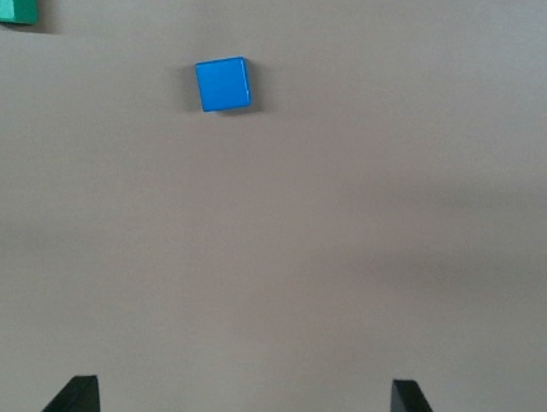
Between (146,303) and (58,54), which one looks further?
(146,303)

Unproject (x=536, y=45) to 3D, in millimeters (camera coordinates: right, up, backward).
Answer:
(296, 181, -550)

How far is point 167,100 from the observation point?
1.834ft

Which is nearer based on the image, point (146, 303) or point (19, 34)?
point (19, 34)

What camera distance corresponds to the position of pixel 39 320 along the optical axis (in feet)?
2.080

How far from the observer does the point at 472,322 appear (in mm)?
648

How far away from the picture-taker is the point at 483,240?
615mm

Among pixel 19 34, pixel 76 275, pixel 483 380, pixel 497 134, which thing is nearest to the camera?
pixel 19 34

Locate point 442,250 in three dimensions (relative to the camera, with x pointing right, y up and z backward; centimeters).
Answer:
(21.3, -5.6, -61.8)

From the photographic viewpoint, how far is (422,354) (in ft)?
2.167

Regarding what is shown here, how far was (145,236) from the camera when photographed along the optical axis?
1.985ft

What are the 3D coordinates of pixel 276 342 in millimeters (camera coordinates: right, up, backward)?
(4, -178, -650)

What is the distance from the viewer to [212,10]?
0.533 metres

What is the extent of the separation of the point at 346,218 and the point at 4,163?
0.405 metres

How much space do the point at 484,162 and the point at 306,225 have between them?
226 millimetres

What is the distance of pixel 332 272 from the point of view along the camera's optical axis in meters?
0.624

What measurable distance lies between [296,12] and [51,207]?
14.22 inches

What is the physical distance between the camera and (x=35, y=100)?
556 millimetres

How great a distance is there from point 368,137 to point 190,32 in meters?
0.231

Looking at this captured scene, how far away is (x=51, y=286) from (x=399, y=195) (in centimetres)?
44.3

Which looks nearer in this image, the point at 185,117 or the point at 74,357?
the point at 185,117

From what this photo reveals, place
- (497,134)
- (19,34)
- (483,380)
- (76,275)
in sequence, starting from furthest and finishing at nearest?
(483,380)
(76,275)
(497,134)
(19,34)

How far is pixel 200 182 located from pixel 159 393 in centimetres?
30.0
